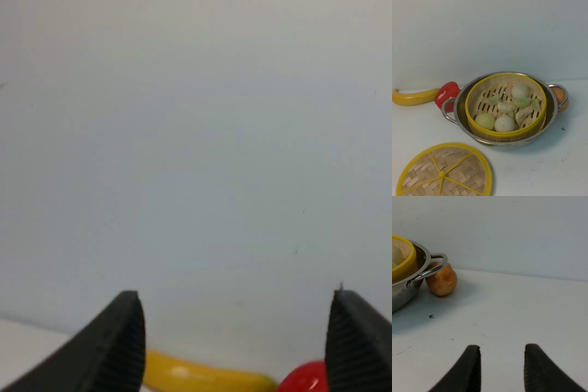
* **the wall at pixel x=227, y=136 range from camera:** 54.1 centimetres
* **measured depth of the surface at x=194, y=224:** 56.2 centimetres
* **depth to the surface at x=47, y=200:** 57.2 centimetres
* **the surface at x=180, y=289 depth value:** 57.7 centimetres
